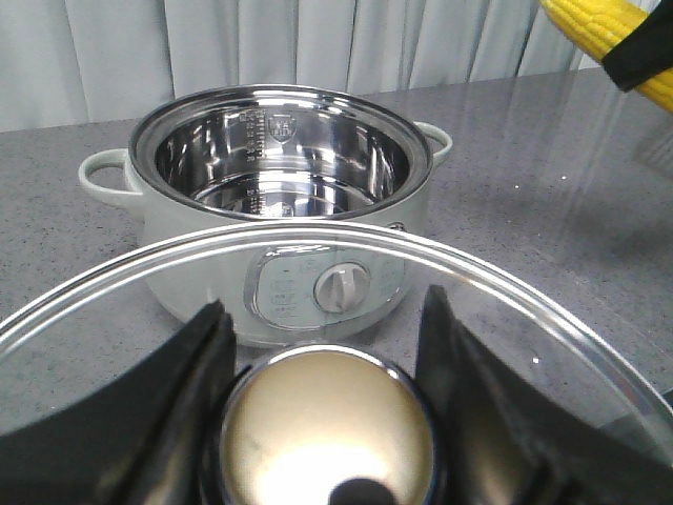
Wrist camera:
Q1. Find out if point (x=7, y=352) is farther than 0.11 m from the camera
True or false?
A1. True

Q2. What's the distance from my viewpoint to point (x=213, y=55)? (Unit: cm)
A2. 73.5

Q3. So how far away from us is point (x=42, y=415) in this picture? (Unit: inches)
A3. 13.6

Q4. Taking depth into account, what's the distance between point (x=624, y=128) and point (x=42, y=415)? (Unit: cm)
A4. 88.1

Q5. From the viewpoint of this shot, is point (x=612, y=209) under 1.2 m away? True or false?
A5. True

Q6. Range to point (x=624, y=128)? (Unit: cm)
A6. 84.8

